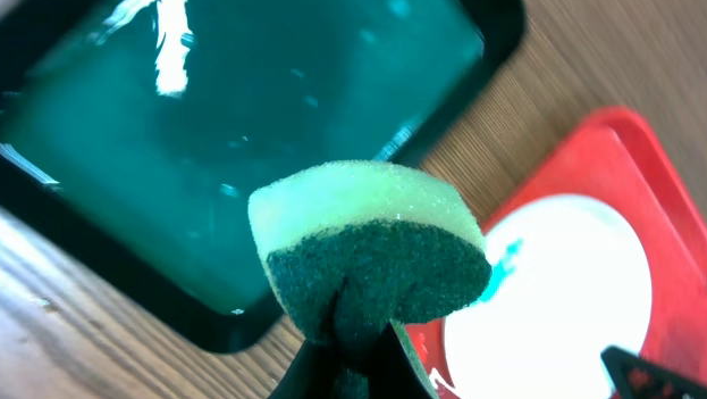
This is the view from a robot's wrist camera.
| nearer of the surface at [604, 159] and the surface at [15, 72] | The surface at [15, 72] |
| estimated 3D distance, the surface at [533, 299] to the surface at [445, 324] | 8.0 centimeters |
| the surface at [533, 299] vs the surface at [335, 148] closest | The surface at [335, 148] |
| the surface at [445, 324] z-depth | 27.2 centimeters |
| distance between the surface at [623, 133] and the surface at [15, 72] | 39.7 centimeters |
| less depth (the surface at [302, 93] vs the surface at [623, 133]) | The surface at [302, 93] |
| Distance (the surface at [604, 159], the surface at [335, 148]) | 22.0 centimeters |
